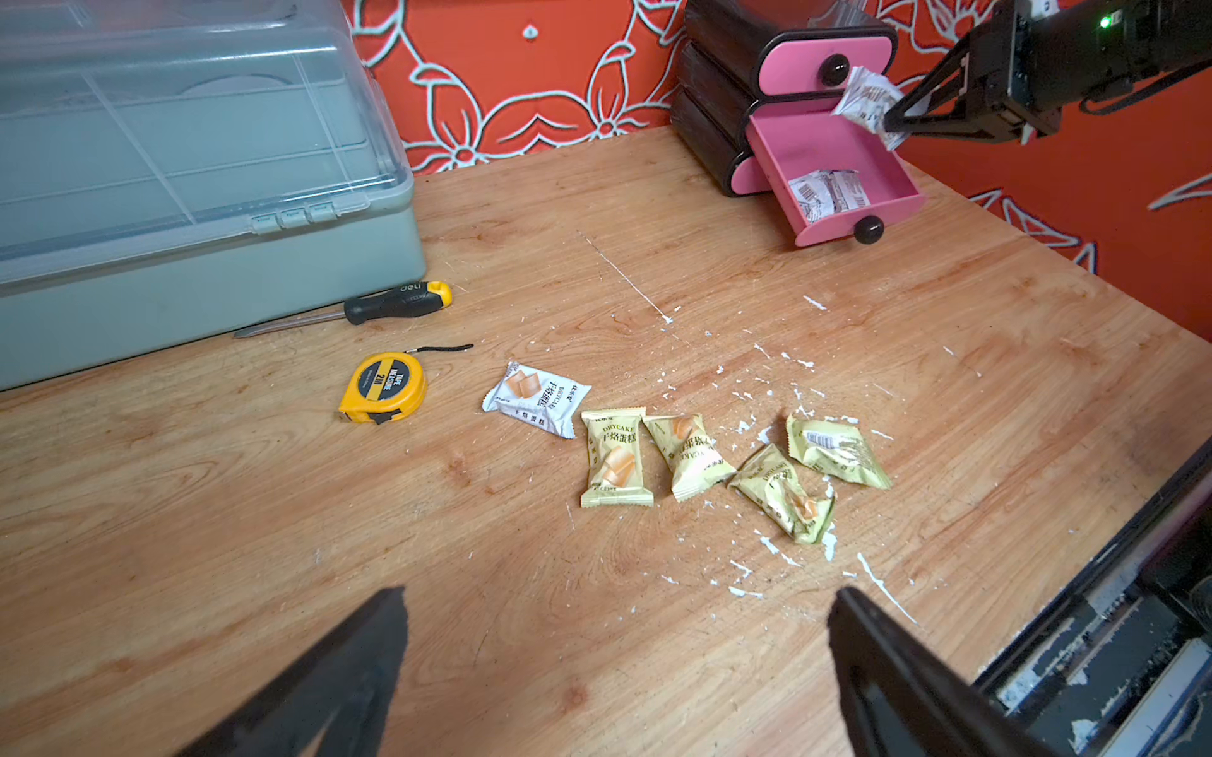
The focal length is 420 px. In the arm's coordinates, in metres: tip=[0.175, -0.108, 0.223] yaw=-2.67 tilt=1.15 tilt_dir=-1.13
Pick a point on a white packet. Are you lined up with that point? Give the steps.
White packet: at (532, 395)
Going straight down, the gripper lands at: (588, 687)
Gap right in the image ~ -0.054 m
Gap up in the image ~ 0.188 m
Image right, in the arm's axes = (cos(yaw), sin(yaw)) = (cos(-2.67), sin(-2.67)) = (-0.891, -0.454)
Image up, in the arm's axes = (-sin(yaw), cos(yaw)) = (0.454, -0.891)
Move = gap right * image right + gap up * image up = -0.054 * (-0.891, -0.454) + 0.188 * (0.454, -0.891) = (0.133, -0.143) m
Goal = tip + move = (0.175, -0.108) + (0.133, -0.143) = (0.308, -0.251) m
Length of the move = sqrt(0.133**2 + (-0.143)**2) = 0.195 m
Lined up (within 0.02 m)? 0.195 >= 0.02, so no
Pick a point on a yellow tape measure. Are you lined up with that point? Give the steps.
Yellow tape measure: at (385, 392)
Going straight down, the gripper lands at: (588, 687)
Gap right in the image ~ -0.173 m
Gap up in the image ~ 0.185 m
Image right, in the arm's axes = (cos(yaw), sin(yaw)) = (cos(-2.67), sin(-2.67)) = (-0.891, -0.454)
Image up, in the arm's axes = (-sin(yaw), cos(yaw)) = (0.454, -0.891)
Move = gap right * image right + gap up * image up = -0.173 * (-0.891, -0.454) + 0.185 * (0.454, -0.891) = (0.238, -0.086) m
Goal = tip + move = (0.175, -0.108) + (0.238, -0.086) = (0.413, -0.194) m
Length of the move = sqrt(0.238**2 + (-0.086)**2) = 0.253 m
Lined up (within 0.02 m)? 0.253 >= 0.02, so no
